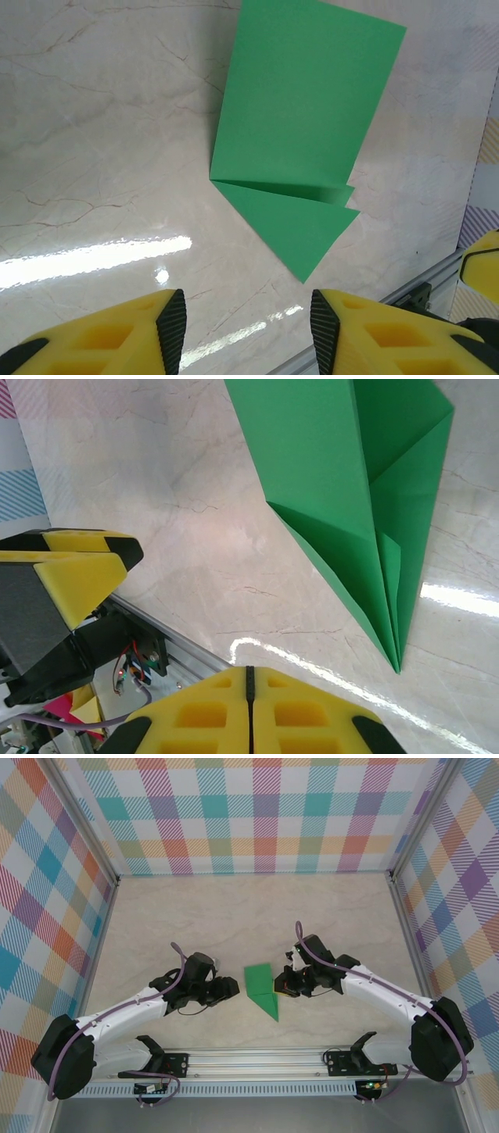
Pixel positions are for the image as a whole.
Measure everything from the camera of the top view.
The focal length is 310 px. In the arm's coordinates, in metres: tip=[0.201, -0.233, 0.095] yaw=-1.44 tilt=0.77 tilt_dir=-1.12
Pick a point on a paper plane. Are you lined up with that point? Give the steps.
Paper plane: pixel (300, 124)
Spot straight below the gripper: (136, 233)
Offset right in the picture: about 0.085 m
Offset up in the picture: about 0.050 m
Picture right, in the arm's axes = (cos(yaw), sin(yaw)) = (cos(-1.44), sin(-1.44)) = (0.130, -0.991)
Picture up, in the arm's axes = (-sin(yaw), cos(yaw)) = (0.991, 0.130)
Move = offset right * picture right + offset up * picture up = 0.085 * (0.130, -0.991) + 0.050 * (0.991, 0.130) = (0.061, -0.078) m
New position = tip + move = (0.201, -0.233) + (0.061, -0.078) = (0.262, -0.311) m
Distance to move = sqrt(0.061^2 + (-0.078)^2) = 0.099 m
Lined up (within 0.02 m)? 0.099 >= 0.02, so no
